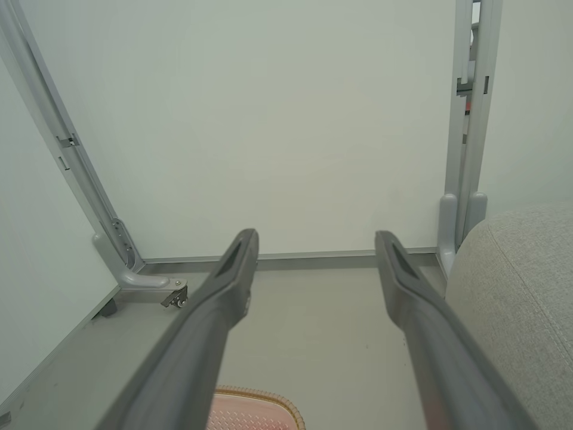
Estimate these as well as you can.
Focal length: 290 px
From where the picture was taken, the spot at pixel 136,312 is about 86.1 centimeters away.
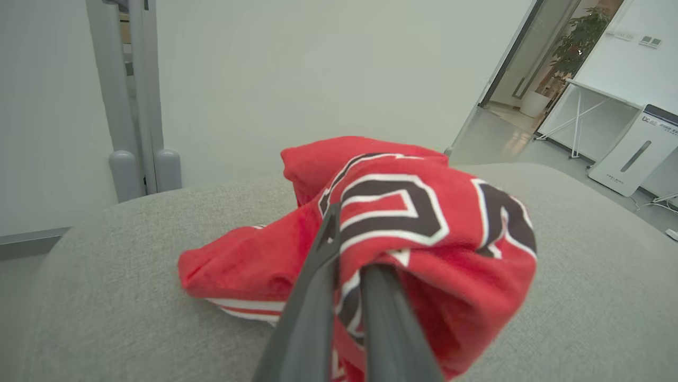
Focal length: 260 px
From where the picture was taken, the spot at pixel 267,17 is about 41.1 centimeters away.
